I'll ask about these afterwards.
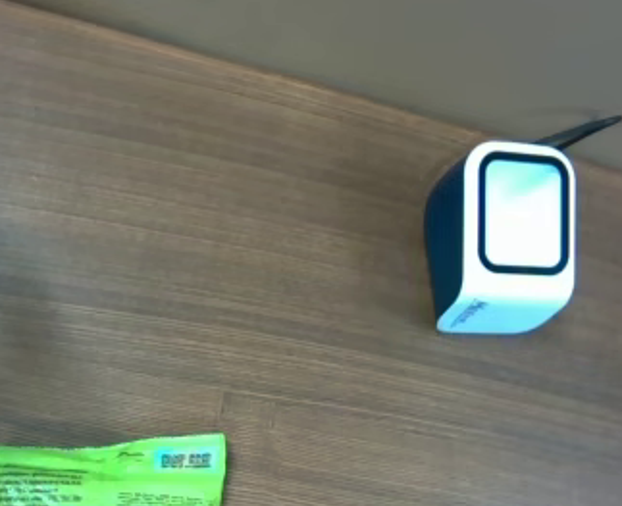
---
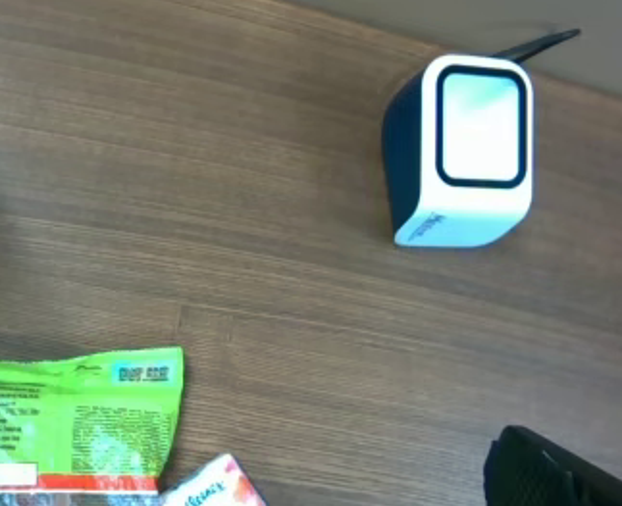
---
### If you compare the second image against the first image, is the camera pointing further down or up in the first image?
up

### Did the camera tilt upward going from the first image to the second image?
no

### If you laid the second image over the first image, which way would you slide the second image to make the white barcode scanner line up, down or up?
down

